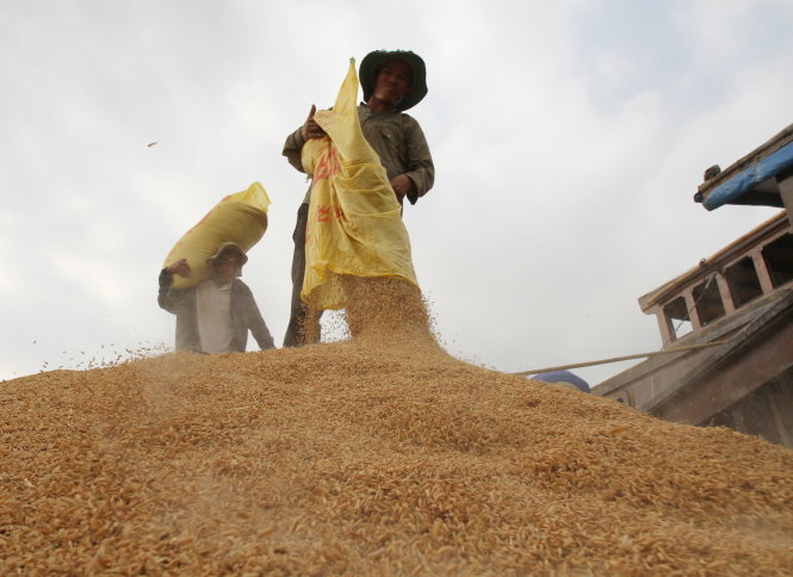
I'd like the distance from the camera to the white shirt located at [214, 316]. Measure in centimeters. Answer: Its depth is about 464.5 cm.
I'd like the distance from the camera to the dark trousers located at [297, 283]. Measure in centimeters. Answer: Its depth is about 403.9 cm.
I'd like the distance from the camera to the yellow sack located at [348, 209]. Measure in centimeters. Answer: Its depth is about 375.7 cm.
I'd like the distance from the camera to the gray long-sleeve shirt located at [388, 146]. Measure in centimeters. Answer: Its depth is about 413.7 cm.
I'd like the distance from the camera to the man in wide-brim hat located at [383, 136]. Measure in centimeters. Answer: Its depth is about 412.8 cm.
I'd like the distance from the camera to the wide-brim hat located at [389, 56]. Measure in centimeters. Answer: Its depth is about 411.5 cm.
